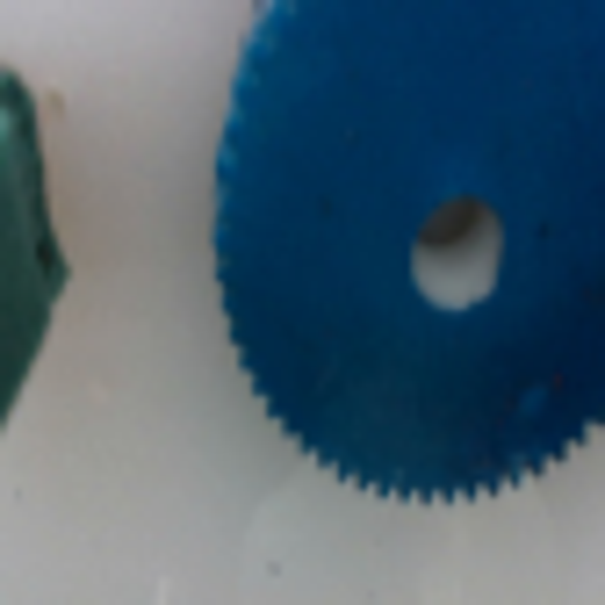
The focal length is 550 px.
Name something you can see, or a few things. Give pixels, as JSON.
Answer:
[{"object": "blue gear", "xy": [414, 262]}]

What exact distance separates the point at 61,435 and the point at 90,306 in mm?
73

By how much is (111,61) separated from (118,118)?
0.024m

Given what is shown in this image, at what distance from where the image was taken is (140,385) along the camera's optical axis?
0.248 meters

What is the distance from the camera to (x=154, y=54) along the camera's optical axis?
20.6 cm

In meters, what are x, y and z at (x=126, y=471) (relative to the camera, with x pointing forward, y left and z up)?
(0.262, 0.092, -0.086)

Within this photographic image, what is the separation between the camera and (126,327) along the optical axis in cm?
24.0

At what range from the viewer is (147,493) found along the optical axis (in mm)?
266

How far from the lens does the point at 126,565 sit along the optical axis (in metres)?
0.281

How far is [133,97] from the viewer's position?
21.1 centimetres

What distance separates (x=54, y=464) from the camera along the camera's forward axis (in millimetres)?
261

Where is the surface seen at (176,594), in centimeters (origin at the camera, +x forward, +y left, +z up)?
(28.5, 7.4, -16.7)

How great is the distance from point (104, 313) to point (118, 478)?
90 mm

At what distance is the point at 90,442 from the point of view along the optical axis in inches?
10.15

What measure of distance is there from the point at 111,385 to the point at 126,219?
0.079 m
